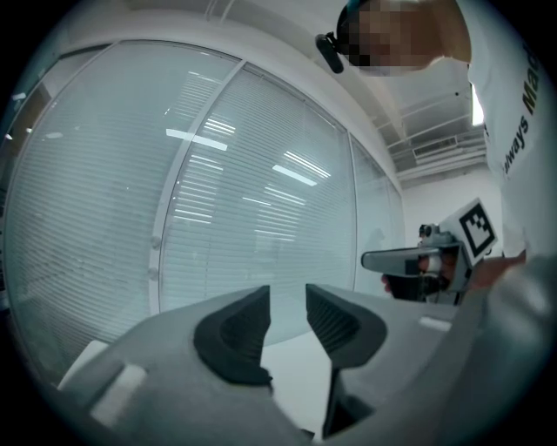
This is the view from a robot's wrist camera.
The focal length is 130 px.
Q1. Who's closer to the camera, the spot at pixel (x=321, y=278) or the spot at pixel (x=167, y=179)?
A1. spot at pixel (x=167, y=179)

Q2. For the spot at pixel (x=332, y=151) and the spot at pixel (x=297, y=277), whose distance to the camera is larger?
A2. spot at pixel (x=332, y=151)

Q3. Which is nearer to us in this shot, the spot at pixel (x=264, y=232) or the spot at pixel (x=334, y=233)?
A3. spot at pixel (x=264, y=232)

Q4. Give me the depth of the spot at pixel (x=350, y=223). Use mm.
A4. 1033

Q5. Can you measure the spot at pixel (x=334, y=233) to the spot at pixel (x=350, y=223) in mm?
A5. 250

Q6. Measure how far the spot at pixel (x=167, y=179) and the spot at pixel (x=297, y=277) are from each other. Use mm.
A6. 766

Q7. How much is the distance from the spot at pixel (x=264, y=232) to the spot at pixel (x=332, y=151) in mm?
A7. 957

